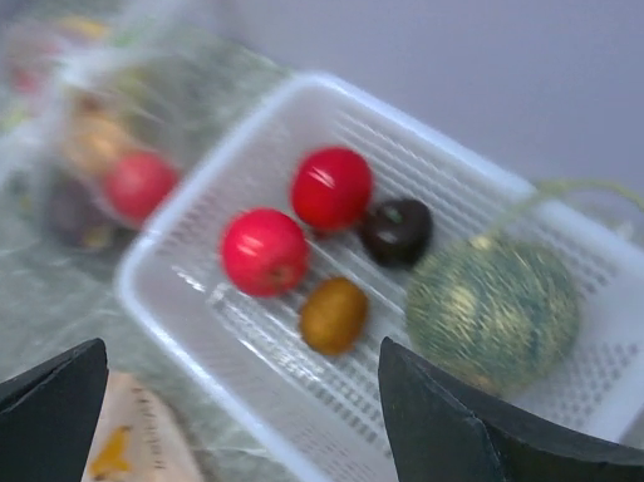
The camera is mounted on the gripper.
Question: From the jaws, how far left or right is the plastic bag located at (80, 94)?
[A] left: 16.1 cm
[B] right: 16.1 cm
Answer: A

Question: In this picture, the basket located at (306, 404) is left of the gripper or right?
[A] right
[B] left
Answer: A

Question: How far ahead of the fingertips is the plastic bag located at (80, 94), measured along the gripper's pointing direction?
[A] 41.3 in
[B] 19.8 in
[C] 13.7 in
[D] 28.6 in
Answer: C

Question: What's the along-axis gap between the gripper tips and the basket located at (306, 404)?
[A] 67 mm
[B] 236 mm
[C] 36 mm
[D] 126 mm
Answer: D

